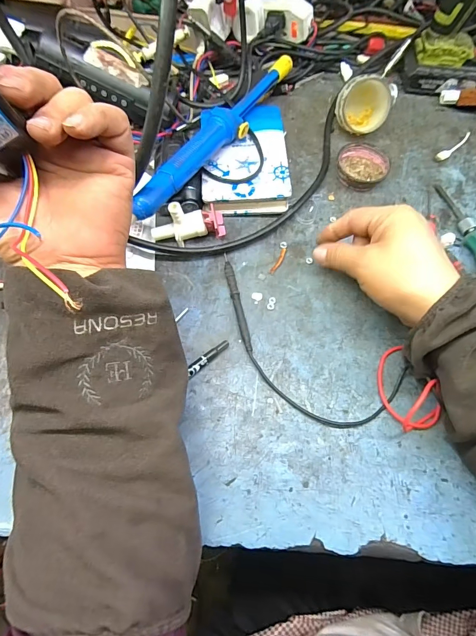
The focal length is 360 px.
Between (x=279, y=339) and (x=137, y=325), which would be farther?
(x=279, y=339)

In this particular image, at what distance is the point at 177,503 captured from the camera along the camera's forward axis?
9.20 inches

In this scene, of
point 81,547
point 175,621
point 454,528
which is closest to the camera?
point 81,547

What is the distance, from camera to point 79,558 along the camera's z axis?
7.82 inches

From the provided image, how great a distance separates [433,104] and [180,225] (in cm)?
40.9

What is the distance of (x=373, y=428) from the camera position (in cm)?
31.7

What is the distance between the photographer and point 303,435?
312 millimetres

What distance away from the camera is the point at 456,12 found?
43.7 centimetres

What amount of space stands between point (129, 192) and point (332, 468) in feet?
0.88

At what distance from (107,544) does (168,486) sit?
0.147 feet

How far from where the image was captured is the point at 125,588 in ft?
0.66

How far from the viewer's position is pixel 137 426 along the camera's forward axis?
0.22 meters

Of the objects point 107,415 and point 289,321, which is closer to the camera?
point 107,415

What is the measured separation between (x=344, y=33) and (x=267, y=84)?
7.45 inches

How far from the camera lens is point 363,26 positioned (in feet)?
1.71

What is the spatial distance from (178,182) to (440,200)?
0.31m

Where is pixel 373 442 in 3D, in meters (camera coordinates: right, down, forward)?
(0.117, 0.108, 0.310)

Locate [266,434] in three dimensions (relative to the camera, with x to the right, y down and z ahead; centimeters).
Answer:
(2.5, 10.0, 31.2)

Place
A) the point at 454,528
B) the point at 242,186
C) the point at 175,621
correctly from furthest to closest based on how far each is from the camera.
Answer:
the point at 242,186 → the point at 454,528 → the point at 175,621

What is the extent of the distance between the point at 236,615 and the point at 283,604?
6.2 cm

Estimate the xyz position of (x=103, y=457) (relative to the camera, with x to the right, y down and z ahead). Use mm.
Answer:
(-82, 85, 218)

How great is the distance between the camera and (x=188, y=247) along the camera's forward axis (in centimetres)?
38.9
